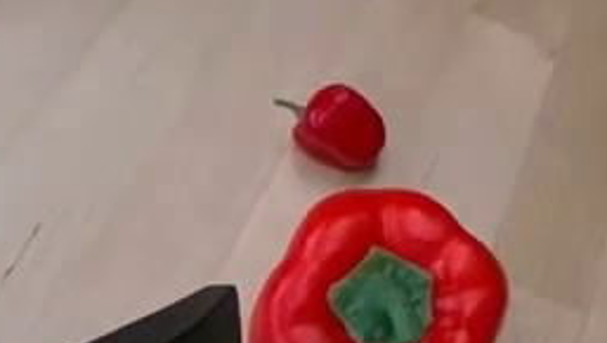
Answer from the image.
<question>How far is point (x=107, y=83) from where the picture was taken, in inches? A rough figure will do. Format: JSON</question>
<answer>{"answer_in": 13}</answer>
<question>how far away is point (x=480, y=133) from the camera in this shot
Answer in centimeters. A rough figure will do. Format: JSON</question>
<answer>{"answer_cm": 34}</answer>
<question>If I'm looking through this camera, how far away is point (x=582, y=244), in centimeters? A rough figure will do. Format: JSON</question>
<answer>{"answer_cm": 31}</answer>
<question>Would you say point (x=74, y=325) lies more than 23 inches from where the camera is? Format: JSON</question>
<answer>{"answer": false}</answer>
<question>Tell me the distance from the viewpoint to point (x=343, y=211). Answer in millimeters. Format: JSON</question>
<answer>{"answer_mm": 226}</answer>
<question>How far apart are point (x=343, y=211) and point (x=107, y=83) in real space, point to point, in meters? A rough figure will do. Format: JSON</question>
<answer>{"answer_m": 0.15}</answer>
